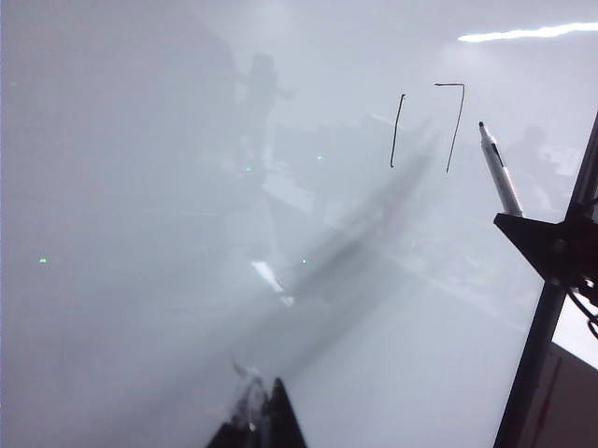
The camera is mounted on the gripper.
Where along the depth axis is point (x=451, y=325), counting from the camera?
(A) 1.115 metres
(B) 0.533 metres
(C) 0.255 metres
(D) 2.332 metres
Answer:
(B) 0.533 metres
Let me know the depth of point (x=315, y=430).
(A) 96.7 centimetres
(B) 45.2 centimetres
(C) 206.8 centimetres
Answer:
(B) 45.2 centimetres
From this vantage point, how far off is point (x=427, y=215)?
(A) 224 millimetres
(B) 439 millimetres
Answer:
(B) 439 millimetres
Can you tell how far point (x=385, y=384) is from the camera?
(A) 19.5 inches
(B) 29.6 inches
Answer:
(A) 19.5 inches
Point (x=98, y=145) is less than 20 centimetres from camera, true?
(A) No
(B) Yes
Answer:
(A) No
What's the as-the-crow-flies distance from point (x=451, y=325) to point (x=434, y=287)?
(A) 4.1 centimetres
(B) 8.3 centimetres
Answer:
(B) 8.3 centimetres
